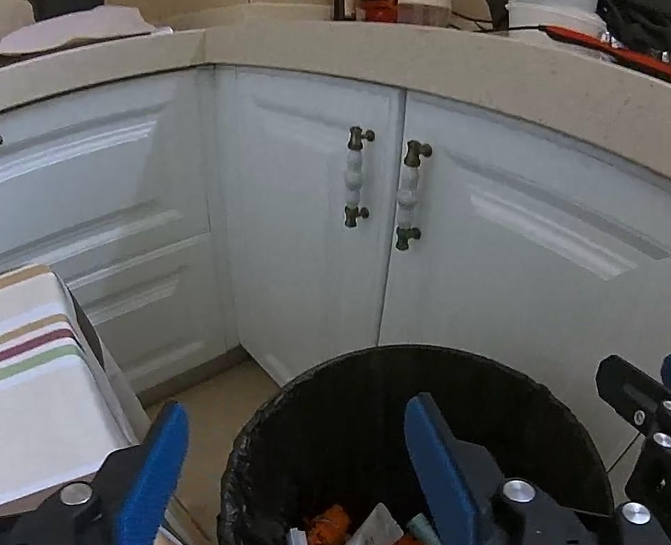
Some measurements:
The trash bin @ (x=262, y=461) has a depth from the camera of 27.3cm.
The surface at (x=95, y=505) has a depth from the camera of 6.5cm.
The corner cabinets @ (x=311, y=250) have a depth from the camera of 61.6cm.
The surface at (x=526, y=47) has a depth from the camera of 26.2cm.
The surface at (x=632, y=444) has a depth from the camera of 31.2cm.
The surface at (x=419, y=106) has a depth from the camera of 39.6cm.
Relative to the camera, the surface at (x=616, y=174) is deeper than the surface at (x=469, y=519) by 20.1cm.
The photo places the surface at (x=376, y=391) at a depth of 34.5cm.
